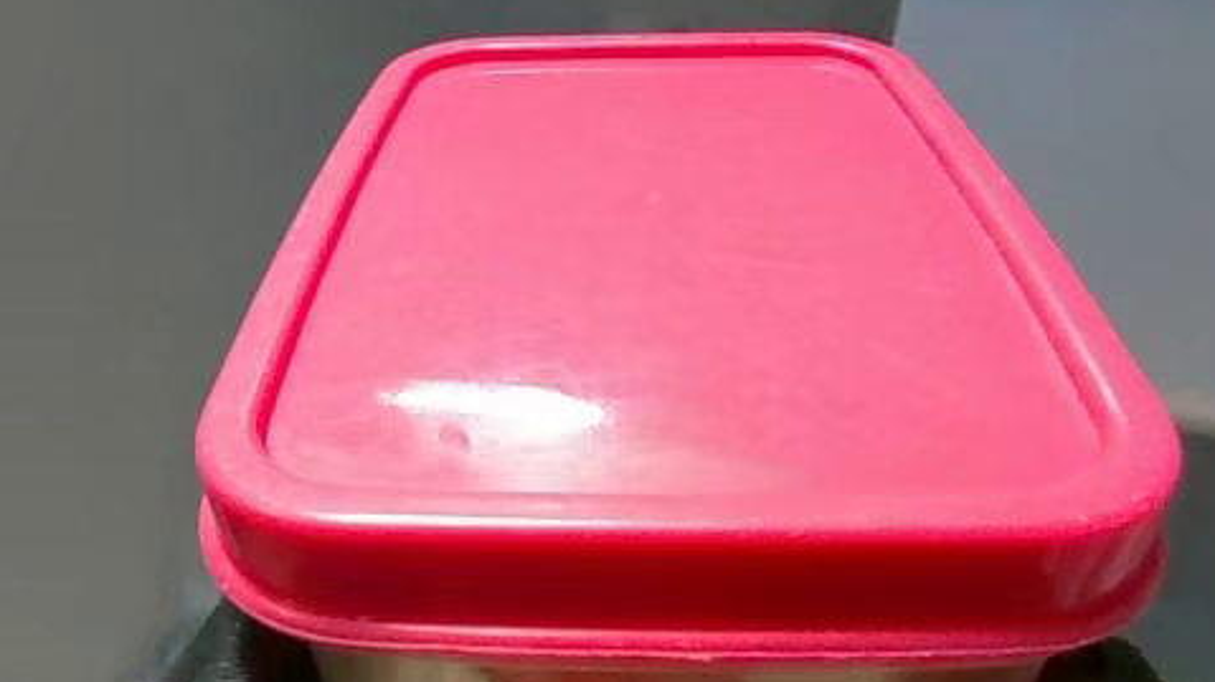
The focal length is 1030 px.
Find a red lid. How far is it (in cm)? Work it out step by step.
Position in the image: (653, 348)
Opposite edges: (234, 347), (1122, 347)
Size in pixels = 1122 - 234 = 888 px
Physical size ≈ 6.0 cm
Distance = focal length × physical size / size in pixels = 1030 × 6.0 / 888 = 7.0 cm
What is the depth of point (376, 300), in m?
0.077
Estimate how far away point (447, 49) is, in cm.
11.4
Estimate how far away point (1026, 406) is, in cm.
6.5
